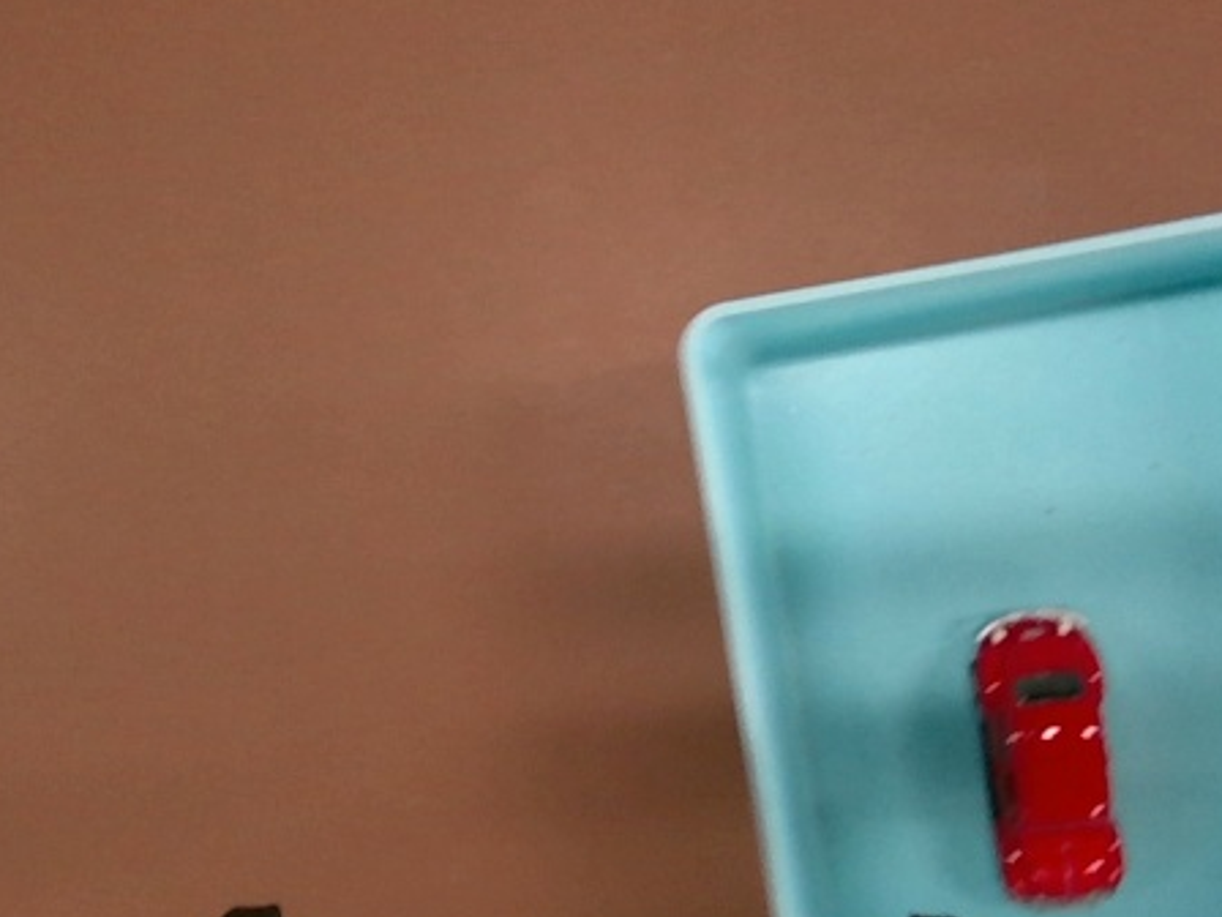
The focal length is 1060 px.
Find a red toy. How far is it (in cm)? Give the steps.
Location: (1035, 675)
Edges: (1029, 611), (1069, 901)
Size in the image = sqrt((1069 - 1029)**2 + (901 - 611)**2) = 293 px
True size ~ 10.6 cm
Distance = focal length * true size / size in the image = 1060 * 10.6 / 293 = 38.3 cm
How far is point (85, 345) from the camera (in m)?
0.44
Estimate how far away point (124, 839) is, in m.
0.47
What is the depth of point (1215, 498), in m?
0.39
